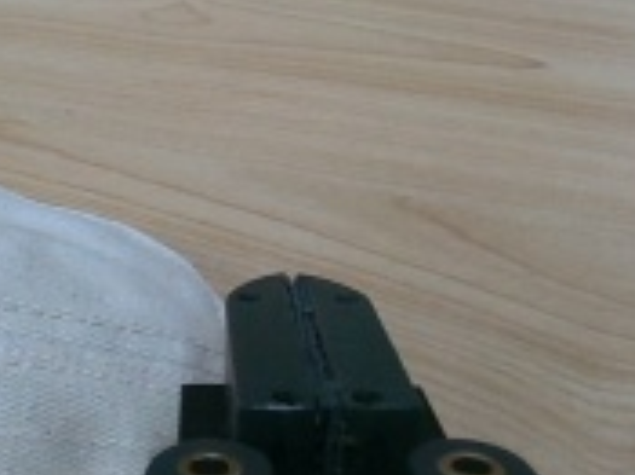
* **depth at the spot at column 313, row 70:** 21.4 cm
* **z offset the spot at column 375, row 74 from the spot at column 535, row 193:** 2.9 cm
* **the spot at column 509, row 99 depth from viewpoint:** 20.6 cm
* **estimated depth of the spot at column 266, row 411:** 8.1 cm
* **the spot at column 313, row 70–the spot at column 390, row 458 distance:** 14.9 cm
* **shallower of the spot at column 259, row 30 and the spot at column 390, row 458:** The spot at column 390, row 458
